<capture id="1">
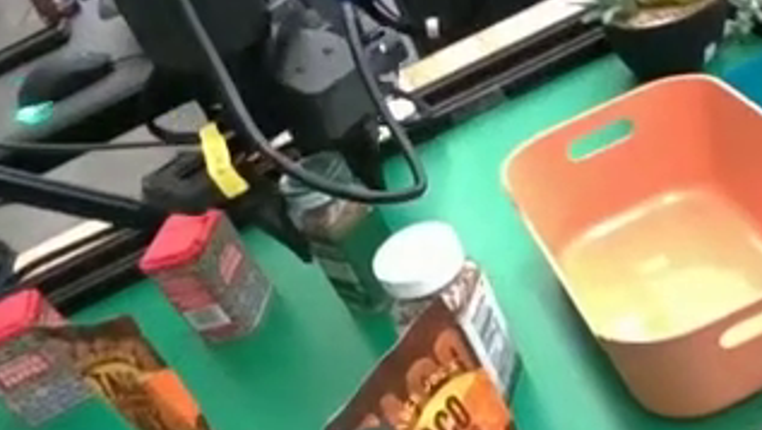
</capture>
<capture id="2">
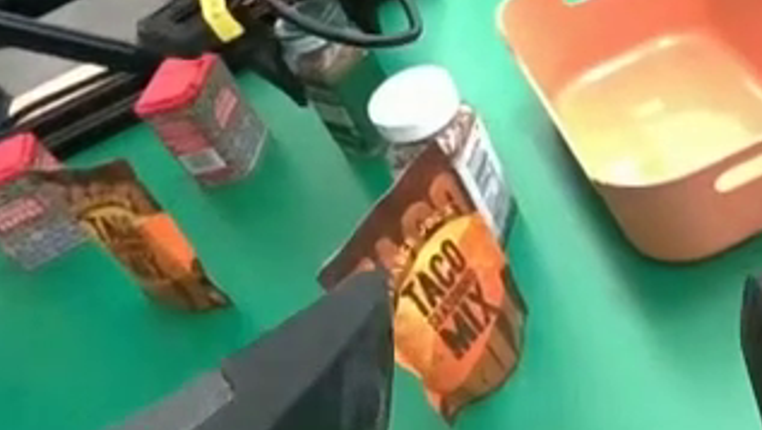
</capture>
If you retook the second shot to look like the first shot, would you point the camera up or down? up
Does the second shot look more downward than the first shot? yes
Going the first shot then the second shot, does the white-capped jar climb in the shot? yes
